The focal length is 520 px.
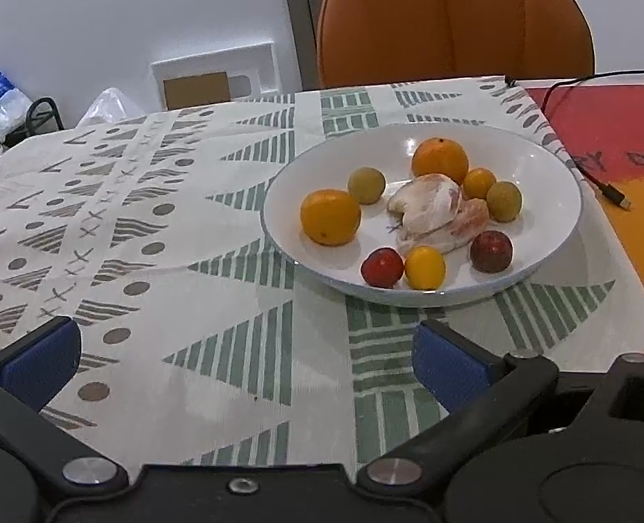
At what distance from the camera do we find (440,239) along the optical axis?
0.308 m

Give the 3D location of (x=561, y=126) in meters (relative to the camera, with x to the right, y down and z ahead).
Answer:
(0.245, -0.127, 0.470)

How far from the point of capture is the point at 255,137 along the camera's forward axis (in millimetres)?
513

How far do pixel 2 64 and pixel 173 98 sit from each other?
0.796 metres

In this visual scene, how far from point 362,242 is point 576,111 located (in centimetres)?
32.6

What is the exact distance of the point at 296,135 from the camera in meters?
0.501

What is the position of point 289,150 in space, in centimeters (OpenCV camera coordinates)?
(-3.0, -10.4, 47.8)

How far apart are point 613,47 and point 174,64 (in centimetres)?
145.5

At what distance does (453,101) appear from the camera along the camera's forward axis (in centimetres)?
52.6

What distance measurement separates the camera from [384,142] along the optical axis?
0.399 m

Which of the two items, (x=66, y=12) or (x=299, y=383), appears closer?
(x=299, y=383)

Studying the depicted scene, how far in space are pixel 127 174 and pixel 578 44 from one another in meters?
0.724

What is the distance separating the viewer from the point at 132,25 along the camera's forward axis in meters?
1.660

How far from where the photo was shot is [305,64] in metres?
1.742

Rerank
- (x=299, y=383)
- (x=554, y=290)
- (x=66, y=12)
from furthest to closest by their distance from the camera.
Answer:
(x=66, y=12)
(x=554, y=290)
(x=299, y=383)

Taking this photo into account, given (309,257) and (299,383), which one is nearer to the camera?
(299,383)

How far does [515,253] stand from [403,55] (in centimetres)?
58.3

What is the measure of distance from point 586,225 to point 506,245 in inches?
2.86

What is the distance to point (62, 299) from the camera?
0.338 meters

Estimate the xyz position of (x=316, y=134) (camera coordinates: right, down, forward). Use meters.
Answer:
(-0.004, -0.123, 0.496)

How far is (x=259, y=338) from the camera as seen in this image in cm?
28.7

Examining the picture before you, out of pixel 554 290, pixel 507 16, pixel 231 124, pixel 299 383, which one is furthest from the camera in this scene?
pixel 507 16
